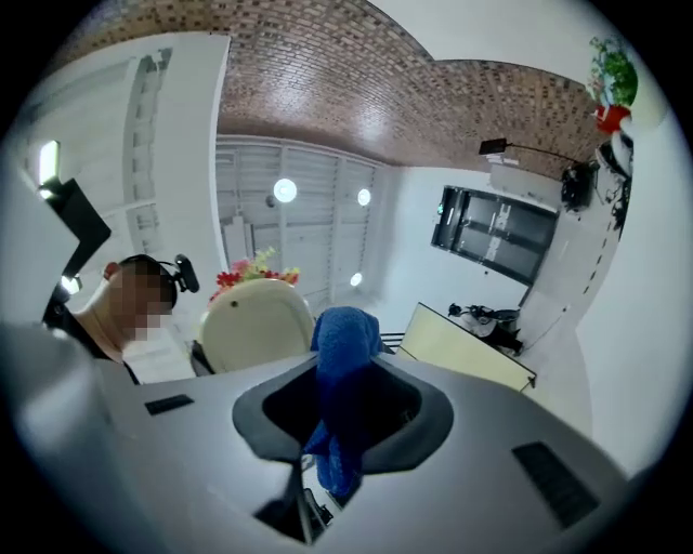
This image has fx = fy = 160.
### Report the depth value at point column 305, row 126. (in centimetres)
253.5 cm.

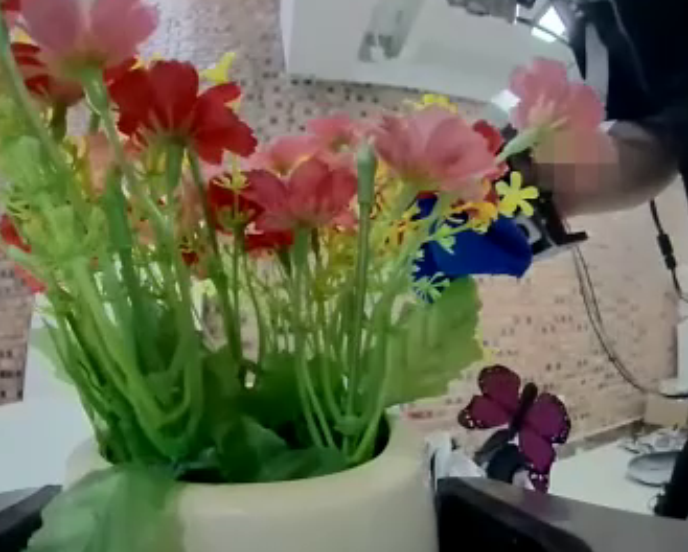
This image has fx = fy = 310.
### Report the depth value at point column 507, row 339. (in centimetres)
193.0 cm.

